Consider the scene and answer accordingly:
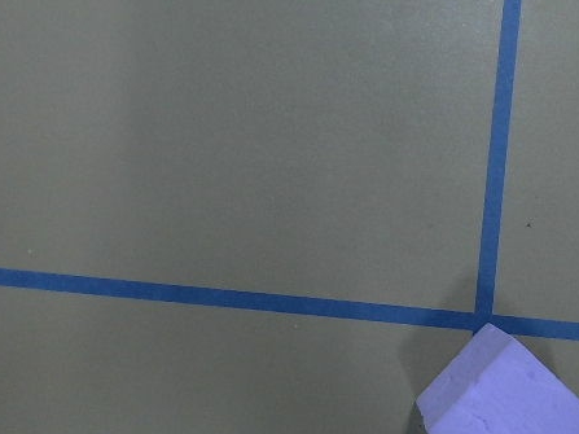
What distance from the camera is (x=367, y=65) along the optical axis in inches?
13.43

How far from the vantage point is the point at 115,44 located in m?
0.36

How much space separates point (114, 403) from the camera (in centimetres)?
34.8

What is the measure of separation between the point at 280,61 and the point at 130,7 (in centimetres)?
9.3

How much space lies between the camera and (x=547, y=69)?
0.33 metres

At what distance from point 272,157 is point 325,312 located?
0.308 ft

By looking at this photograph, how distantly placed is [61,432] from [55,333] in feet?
0.18

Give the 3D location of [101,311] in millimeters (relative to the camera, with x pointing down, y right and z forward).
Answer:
(54, -107, 351)

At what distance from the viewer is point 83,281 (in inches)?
13.89

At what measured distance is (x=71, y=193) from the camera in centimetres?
35.6

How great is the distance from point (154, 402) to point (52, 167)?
14.7cm

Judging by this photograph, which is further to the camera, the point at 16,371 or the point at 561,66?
the point at 16,371

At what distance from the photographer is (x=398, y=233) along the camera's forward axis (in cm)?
33.5

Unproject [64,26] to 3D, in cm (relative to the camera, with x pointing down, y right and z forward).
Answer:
(-11.1, -13.0, 36.1)

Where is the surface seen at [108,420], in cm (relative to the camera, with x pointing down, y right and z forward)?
(11.6, -10.3, 34.8)

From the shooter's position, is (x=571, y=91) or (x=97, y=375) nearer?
(x=571, y=91)

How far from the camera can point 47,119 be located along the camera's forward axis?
35.9 centimetres

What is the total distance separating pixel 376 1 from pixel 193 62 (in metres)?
0.11

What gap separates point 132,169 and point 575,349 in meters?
0.27

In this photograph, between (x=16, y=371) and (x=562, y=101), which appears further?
(x=16, y=371)

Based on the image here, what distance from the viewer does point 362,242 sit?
0.34 metres
